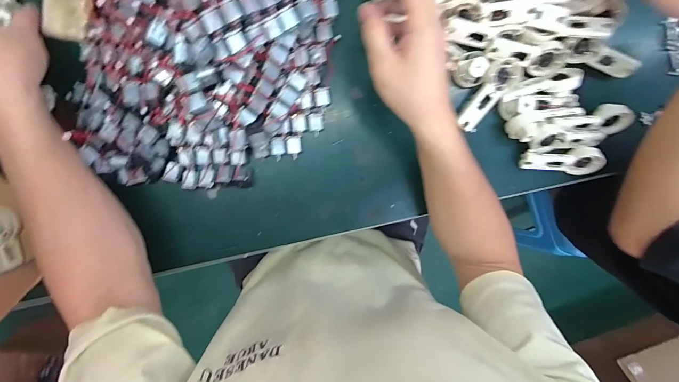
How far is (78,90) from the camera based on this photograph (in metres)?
0.356

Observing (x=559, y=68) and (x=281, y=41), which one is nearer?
(x=281, y=41)

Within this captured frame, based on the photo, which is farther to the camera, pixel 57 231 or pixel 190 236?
pixel 190 236

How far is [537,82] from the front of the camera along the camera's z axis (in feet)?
1.290

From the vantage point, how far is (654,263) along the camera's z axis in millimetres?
385

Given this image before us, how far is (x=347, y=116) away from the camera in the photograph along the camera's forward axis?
40.1cm

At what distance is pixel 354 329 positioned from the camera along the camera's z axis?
1.024 ft

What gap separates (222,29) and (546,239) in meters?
0.847

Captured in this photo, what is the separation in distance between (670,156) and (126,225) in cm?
59.3

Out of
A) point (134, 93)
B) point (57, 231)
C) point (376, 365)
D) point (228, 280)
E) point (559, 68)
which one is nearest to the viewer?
point (376, 365)

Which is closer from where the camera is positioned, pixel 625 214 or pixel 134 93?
pixel 134 93

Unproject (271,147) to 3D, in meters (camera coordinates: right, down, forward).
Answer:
(-0.081, -0.051, 0.380)

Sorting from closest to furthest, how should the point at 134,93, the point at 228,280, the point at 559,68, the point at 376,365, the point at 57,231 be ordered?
1. the point at 376,365
2. the point at 57,231
3. the point at 134,93
4. the point at 559,68
5. the point at 228,280

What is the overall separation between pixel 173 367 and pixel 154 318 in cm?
5.3

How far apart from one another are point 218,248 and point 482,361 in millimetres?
315

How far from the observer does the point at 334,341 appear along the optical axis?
0.966 feet

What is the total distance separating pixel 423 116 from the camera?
0.953 feet

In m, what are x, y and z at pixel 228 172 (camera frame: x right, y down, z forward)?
(-0.131, -0.022, 0.379)

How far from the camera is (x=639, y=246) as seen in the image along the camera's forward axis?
1.293 feet

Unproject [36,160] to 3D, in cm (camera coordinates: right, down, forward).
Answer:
(-27.3, -2.8, 28.9)

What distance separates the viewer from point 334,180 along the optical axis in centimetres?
41.6

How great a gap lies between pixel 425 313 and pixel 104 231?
13.67 inches

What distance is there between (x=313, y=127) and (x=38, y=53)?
0.894 feet
